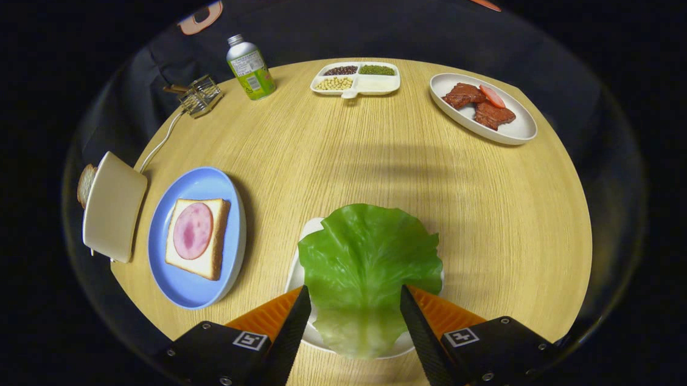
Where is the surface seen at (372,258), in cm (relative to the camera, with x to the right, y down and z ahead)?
(2.1, 5.4, 13.6)

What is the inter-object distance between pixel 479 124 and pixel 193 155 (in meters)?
0.493

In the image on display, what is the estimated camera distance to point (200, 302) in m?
0.153

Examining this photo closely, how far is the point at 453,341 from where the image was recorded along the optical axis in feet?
0.164

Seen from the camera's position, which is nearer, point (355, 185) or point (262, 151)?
point (355, 185)

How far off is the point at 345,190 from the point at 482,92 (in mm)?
300

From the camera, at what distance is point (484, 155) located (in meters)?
0.214

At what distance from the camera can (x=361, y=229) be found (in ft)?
0.482

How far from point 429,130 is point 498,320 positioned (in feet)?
0.849

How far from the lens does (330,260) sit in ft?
0.463

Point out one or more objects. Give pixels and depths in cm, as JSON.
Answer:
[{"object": "greens", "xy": [369, 269], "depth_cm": 13.3}, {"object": "blue plate", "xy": [200, 296], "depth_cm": 16.4}]

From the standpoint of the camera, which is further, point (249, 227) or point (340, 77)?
point (340, 77)

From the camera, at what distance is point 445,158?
22.0 cm

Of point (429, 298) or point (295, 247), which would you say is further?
point (295, 247)

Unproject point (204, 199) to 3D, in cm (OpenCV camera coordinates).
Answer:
(-19.6, 0.5, 23.3)

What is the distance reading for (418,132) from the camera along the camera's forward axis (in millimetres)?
245

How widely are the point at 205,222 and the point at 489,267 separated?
1.054 ft

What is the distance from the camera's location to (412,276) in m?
0.132
